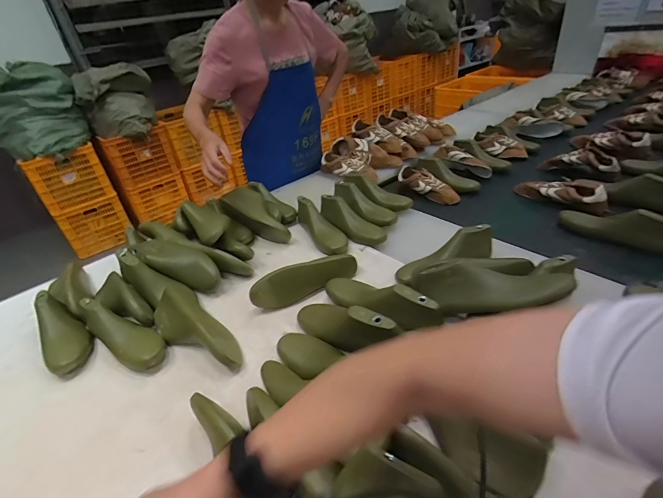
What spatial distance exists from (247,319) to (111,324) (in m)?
0.264

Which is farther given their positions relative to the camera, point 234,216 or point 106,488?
point 234,216

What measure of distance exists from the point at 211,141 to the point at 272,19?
489mm

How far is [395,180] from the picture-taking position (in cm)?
127.4

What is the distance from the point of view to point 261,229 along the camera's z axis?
0.999 m

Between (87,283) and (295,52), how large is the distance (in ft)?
3.036

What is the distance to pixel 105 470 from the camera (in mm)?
520

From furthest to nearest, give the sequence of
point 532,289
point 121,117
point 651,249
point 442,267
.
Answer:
point 121,117 > point 651,249 > point 442,267 > point 532,289

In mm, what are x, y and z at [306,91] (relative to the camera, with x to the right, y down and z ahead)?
(-85, -540, 1224)

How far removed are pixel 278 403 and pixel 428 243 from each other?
626 mm

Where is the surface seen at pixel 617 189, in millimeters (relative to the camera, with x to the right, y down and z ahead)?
(835, -172, 1039)

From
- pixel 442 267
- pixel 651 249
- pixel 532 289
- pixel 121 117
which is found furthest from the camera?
pixel 121 117

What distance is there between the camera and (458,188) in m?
1.199

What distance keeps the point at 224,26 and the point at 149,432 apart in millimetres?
1037

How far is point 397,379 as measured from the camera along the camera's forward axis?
0.269 metres

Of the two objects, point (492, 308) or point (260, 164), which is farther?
point (260, 164)

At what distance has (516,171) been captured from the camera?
1298mm

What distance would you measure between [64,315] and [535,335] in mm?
893

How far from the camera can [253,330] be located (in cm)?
71.2

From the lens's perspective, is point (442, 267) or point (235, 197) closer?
point (442, 267)

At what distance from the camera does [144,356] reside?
0.672m

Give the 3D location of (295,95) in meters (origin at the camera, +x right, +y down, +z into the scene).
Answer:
(-0.122, -0.519, 1.211)

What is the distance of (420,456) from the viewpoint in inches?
16.02
